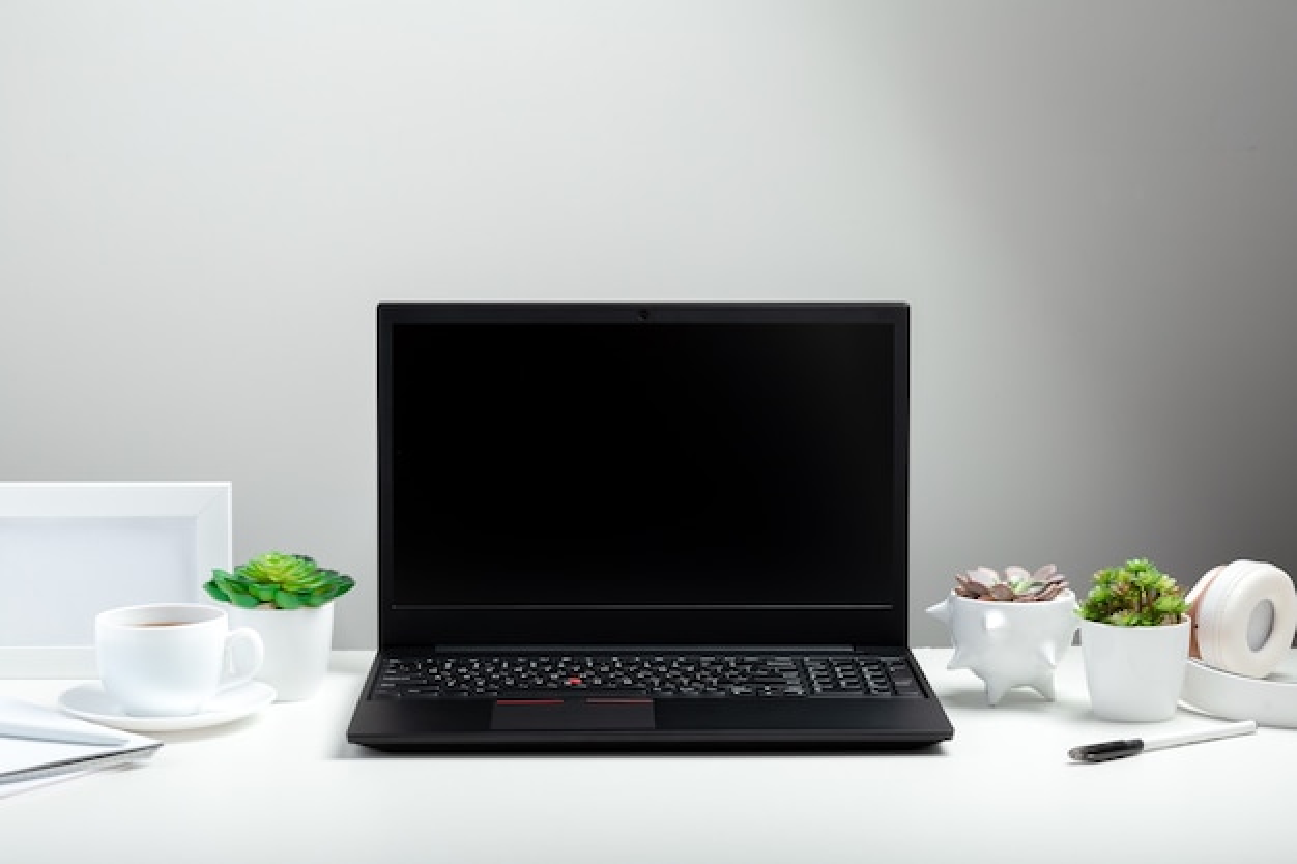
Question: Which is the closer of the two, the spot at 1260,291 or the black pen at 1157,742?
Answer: black pen at 1157,742

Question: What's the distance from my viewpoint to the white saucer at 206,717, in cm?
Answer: 150

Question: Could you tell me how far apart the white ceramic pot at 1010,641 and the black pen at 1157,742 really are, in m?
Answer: 0.13

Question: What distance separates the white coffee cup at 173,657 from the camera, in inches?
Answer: 59

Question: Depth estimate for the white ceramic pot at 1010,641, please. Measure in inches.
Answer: 62

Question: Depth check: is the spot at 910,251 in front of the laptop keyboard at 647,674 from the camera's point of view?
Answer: No.

